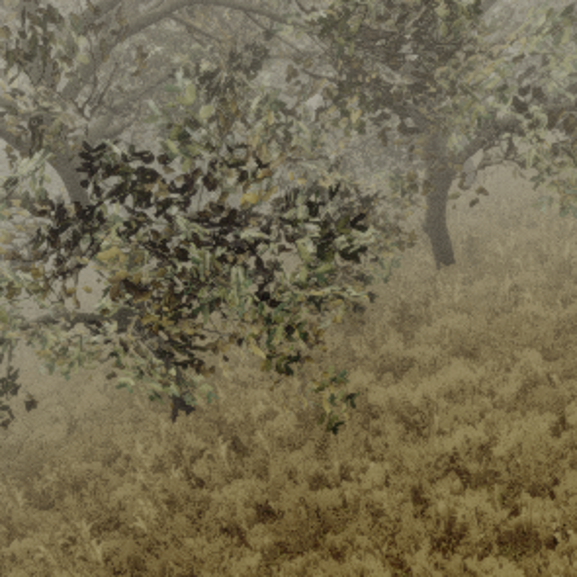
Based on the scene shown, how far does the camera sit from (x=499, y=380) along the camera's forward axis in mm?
8548

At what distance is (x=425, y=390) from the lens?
818cm

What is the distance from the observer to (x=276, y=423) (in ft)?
27.2

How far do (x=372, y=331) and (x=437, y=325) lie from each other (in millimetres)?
1112

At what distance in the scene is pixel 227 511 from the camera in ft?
23.3

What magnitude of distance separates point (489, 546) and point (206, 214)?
13.2 ft

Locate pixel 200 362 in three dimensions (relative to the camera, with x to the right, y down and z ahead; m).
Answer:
(-1.05, 0.94, 7.47)

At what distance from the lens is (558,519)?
5159 mm

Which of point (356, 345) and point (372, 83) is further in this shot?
point (356, 345)

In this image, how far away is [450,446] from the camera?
6.75 m

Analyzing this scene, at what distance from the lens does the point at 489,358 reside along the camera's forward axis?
9233mm

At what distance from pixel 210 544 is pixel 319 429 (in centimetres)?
261

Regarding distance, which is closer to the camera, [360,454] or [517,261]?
[360,454]

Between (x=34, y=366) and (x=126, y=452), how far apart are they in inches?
351

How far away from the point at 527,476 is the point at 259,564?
3.01 meters

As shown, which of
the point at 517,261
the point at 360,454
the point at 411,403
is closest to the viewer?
the point at 360,454

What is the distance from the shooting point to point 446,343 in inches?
390

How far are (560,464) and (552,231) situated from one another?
8515mm

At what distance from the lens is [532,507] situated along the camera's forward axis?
5.62 m

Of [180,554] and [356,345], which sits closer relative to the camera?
[180,554]

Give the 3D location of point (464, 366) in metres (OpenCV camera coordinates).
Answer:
(2.49, 1.16, 8.78)

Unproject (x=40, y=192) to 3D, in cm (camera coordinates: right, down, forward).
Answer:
(-257, -91, 682)

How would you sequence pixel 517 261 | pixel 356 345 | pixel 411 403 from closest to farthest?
pixel 411 403, pixel 356 345, pixel 517 261
